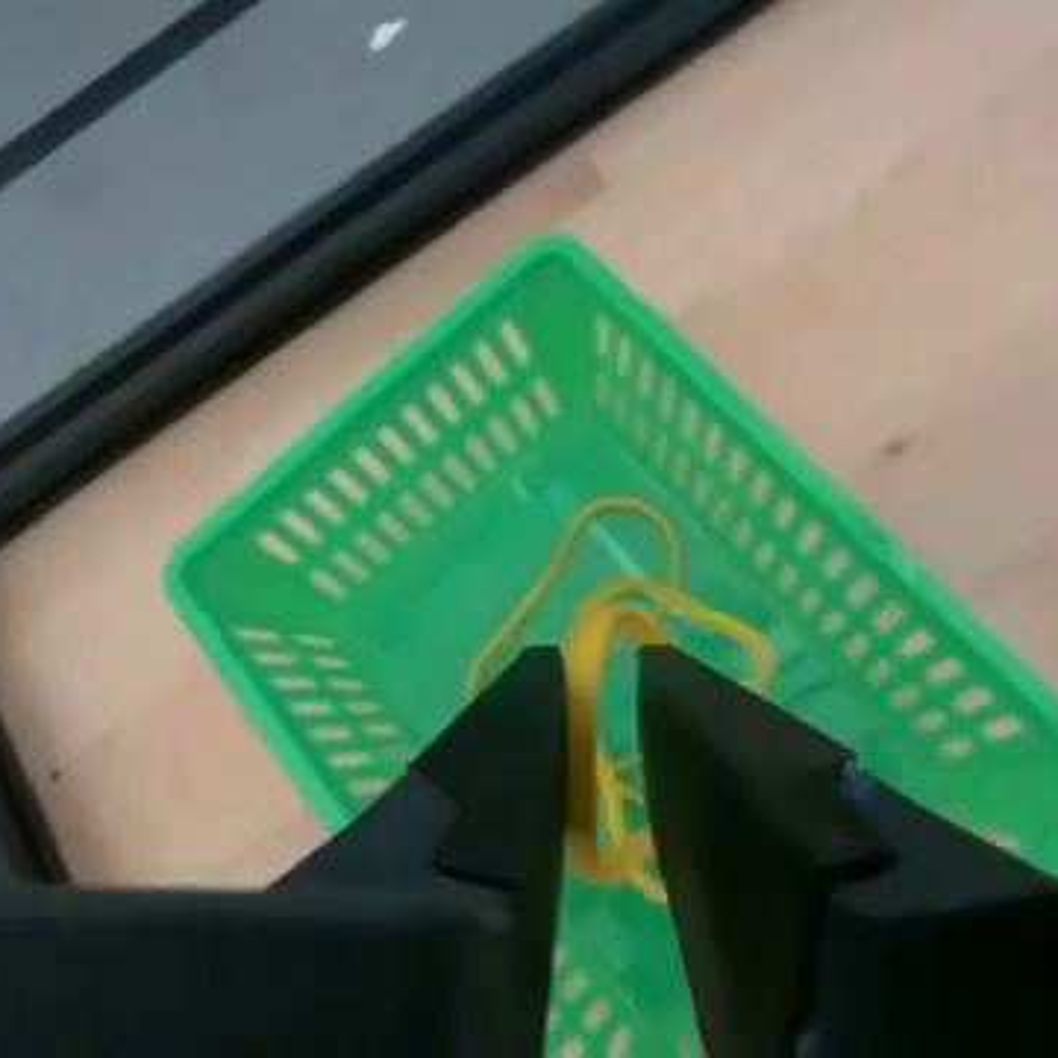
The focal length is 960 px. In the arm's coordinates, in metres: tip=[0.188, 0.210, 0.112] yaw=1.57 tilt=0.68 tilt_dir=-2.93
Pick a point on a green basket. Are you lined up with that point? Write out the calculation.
Green basket: pixel (333, 545)
Going straight down, the gripper lands at: (642, 777)
Error right in the image ≈ -0.068 m
Error up in the image ≈ 0.052 m
Image right, in the arm's axes = (cos(yaw), sin(yaw)) = (cos(1.57), sin(1.57)) = (0.001, 1.000)
Image up, in the arm's axes = (-sin(yaw), cos(yaw)) = (-1.000, 0.001)
Move = error right × image right + error up × image up = -0.068 × (0.001, 1.000) + 0.052 × (-1.000, 0.001) = (-0.052, -0.068) m
New position = tip + move = (0.188, 0.210) + (-0.052, -0.068) = (0.136, 0.142) m
Length of the move = √((-0.052)² + (-0.068)²) = 0.086 m
Lined up (within 0.02 m)? 0.086 ≥ 0.02, so no
